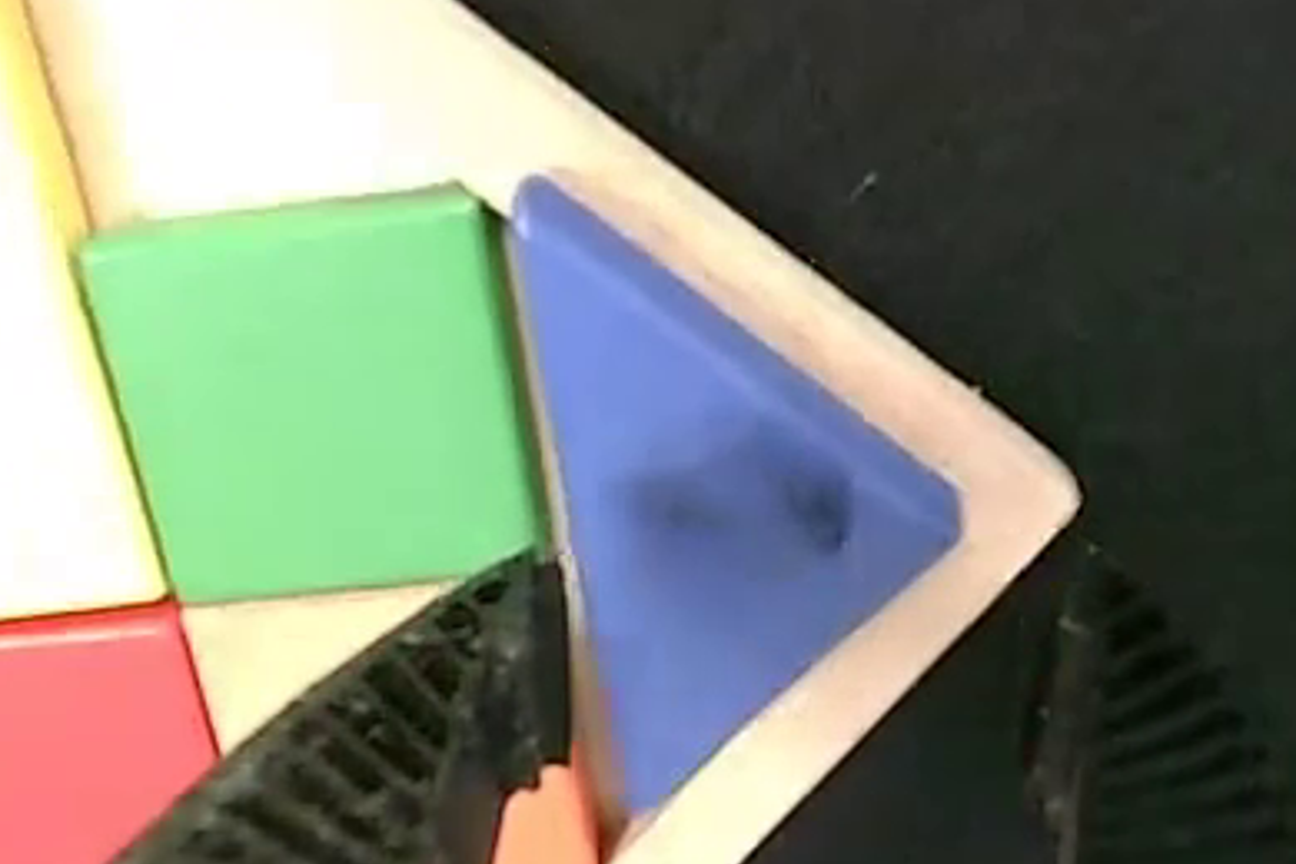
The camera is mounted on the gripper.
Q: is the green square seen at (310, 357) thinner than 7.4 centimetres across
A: yes
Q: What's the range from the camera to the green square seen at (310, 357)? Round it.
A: ~13 centimetres
